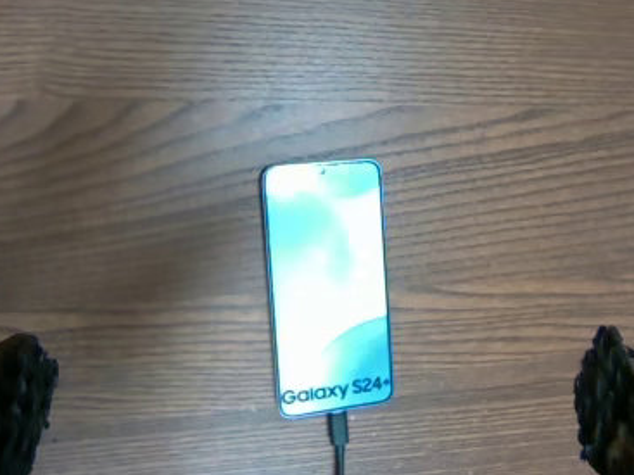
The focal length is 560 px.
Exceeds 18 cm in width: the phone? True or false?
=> false
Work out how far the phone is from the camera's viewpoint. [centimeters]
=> 34.7 cm
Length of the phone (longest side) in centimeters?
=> 15.6 cm
